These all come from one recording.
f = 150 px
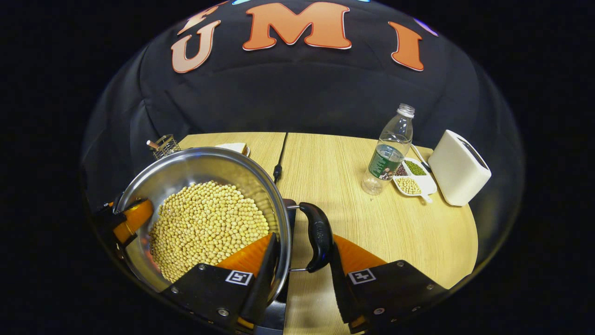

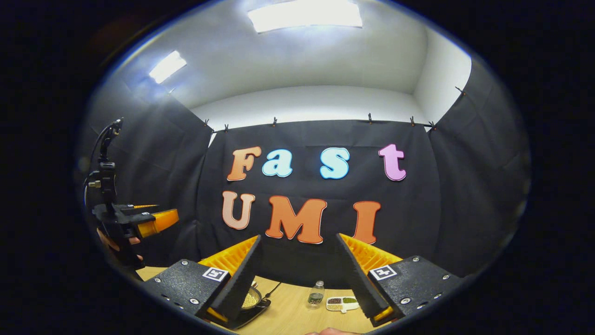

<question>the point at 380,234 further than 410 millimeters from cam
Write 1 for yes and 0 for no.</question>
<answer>1</answer>
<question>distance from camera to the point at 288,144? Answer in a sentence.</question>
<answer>It's roughly 998 millimeters from the lens.</answer>
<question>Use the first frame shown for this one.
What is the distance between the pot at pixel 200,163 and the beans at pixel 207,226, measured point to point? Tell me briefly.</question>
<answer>Looks like 101 millimeters.</answer>
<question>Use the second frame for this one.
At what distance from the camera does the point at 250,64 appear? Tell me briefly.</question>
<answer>1648 millimeters or so.</answer>
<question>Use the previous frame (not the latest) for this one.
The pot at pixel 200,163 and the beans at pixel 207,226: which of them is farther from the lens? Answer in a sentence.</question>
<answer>I think the pot.</answer>
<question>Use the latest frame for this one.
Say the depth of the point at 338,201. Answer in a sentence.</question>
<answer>The camera is 785 millimeters from the point at 338,201.</answer>
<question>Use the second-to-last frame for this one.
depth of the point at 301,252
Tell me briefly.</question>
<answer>Roughly 209 millimeters from the viewpoint.</answer>
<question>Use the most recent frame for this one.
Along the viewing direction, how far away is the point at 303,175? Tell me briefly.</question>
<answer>Roughly 894 millimeters from the viewpoint.</answer>
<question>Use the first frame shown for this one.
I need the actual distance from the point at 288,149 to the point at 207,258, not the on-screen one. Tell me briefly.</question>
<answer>Straight line: 368 millimeters.</answer>
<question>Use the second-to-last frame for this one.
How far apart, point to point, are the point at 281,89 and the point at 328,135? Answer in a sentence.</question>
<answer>I'd say 246 millimeters.</answer>
